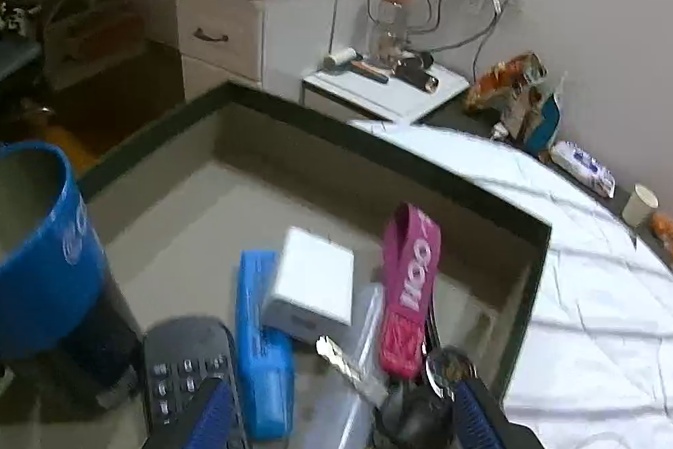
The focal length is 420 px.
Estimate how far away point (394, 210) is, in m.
0.255
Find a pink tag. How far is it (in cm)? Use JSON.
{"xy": [409, 283], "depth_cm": 20.5}
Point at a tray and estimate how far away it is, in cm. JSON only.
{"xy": [517, 317], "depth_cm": 19.2}
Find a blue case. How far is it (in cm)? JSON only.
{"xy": [260, 344], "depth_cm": 18.9}
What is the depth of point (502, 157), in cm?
34.5
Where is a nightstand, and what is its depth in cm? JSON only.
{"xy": [381, 87], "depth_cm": 94.3}
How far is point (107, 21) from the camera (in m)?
1.569
